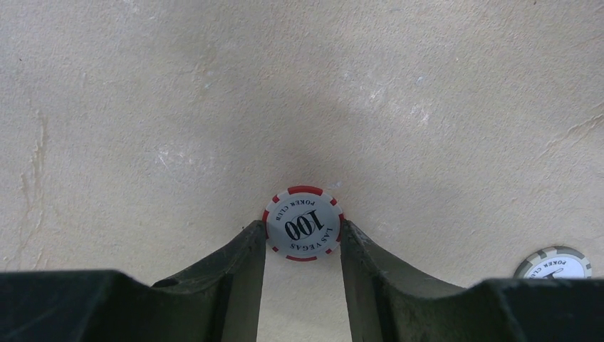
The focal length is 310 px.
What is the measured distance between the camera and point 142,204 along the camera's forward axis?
5.78 inches

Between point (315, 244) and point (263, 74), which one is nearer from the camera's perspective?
point (263, 74)

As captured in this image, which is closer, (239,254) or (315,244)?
(239,254)

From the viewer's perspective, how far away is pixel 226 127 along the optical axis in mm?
135

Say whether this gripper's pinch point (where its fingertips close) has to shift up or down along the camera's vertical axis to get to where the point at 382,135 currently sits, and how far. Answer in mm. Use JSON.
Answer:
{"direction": "up", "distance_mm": 44}

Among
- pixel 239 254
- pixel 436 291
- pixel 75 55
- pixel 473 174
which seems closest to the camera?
pixel 436 291

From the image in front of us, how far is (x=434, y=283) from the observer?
7.2 centimetres

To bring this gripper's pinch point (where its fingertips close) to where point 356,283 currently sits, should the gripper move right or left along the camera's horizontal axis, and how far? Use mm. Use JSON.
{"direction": "right", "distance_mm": 17}

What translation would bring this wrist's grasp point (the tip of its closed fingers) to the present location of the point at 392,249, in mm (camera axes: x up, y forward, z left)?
(-12, 9, -45)

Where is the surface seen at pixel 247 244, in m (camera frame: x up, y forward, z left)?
(-0.024, 0.107, 0.021)

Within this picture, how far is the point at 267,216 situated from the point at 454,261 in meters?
0.100

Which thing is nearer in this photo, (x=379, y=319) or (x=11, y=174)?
(x=379, y=319)

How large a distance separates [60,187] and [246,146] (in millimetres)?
90

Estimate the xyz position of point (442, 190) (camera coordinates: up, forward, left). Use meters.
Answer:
(-0.007, 0.147, -0.064)

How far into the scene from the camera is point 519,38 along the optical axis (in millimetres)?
125

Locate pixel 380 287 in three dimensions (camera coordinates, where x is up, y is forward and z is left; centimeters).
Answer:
(-2.5, 7.0, -1.7)

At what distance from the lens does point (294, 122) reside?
0.443 feet

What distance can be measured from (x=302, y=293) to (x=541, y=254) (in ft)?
0.412

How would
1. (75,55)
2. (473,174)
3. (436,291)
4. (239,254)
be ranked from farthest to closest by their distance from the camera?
(473,174) → (75,55) → (239,254) → (436,291)

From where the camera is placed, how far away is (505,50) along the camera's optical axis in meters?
0.127

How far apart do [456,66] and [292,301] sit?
0.456 feet

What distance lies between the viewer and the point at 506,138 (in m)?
0.139

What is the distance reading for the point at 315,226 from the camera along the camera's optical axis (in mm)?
148

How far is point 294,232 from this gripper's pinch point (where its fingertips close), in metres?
0.005

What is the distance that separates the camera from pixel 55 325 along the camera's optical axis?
0.030 meters

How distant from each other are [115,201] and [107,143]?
0.092 ft

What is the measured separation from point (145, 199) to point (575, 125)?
0.658 feet
